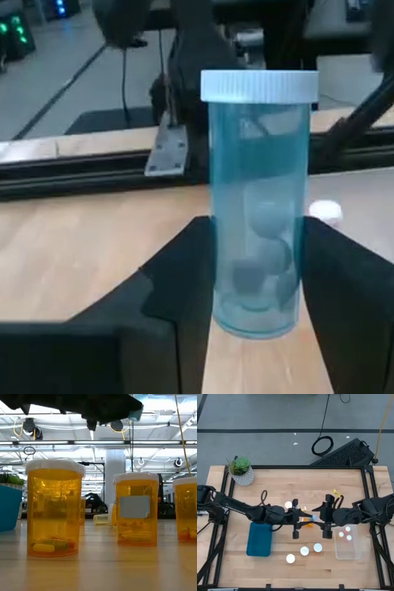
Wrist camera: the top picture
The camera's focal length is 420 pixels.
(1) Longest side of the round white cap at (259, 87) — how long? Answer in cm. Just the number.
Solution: 2.5
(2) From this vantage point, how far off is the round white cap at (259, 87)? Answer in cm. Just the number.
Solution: 8.7
